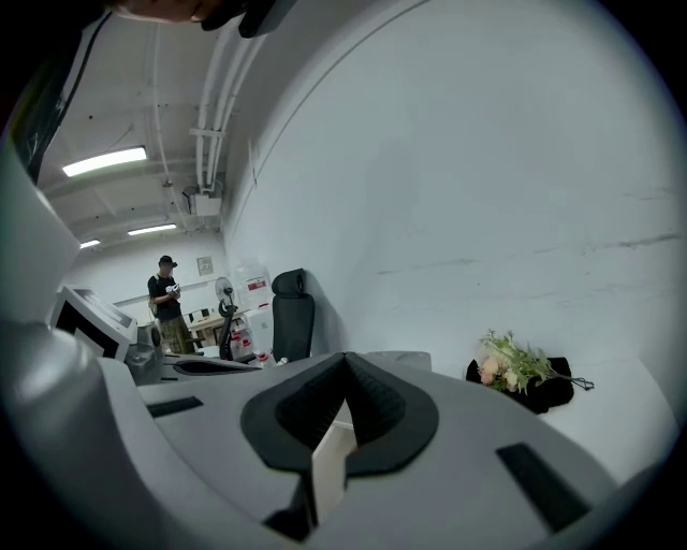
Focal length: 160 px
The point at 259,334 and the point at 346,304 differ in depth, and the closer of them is the point at 346,304.
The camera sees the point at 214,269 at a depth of 155.0 inches.
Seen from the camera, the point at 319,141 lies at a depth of 27.5 inches.
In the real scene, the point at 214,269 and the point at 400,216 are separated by 206.7 inches, point to point.
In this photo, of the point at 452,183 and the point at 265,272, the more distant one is the point at 265,272.
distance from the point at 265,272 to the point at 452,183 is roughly 64.3 inches
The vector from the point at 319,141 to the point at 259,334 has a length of 62.7 inches.
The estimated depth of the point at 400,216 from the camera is 19.7 inches.
